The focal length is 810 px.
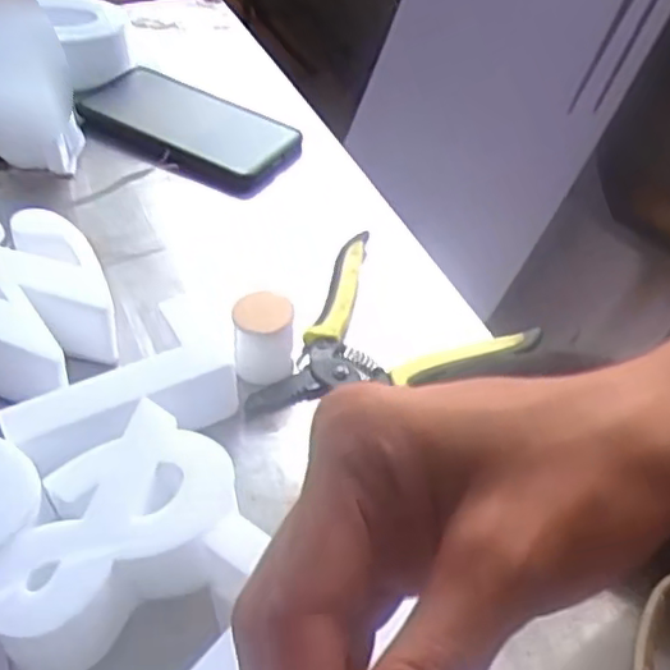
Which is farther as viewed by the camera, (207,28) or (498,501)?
(207,28)

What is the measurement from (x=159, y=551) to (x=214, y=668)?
55 millimetres

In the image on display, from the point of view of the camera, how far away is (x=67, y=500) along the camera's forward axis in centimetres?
34.9

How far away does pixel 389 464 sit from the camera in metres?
0.173

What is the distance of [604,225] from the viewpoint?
120.1cm

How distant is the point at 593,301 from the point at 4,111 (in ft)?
3.002

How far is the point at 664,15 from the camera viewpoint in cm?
99.8

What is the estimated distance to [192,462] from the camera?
0.361 meters

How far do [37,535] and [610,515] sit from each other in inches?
9.80

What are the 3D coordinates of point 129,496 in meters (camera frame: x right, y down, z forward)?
(-0.087, 0.069, 0.348)

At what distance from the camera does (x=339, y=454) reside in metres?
0.175

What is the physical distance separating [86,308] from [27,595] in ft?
0.541

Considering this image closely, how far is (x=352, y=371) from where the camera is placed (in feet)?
1.467

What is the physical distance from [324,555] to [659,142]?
1094 mm

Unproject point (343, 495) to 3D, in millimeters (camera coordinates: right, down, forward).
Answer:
(2, 34, 171)

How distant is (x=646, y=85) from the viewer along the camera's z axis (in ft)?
3.429

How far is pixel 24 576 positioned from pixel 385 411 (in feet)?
0.694

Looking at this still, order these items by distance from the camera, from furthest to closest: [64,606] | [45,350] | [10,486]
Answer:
[45,350]
[10,486]
[64,606]

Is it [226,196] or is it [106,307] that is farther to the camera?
[226,196]

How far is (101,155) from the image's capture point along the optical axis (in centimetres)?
61.6

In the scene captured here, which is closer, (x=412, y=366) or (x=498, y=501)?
(x=498, y=501)

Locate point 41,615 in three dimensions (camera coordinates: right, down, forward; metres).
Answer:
(-0.111, 0.106, 0.311)

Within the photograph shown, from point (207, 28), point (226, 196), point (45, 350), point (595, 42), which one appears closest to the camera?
point (45, 350)
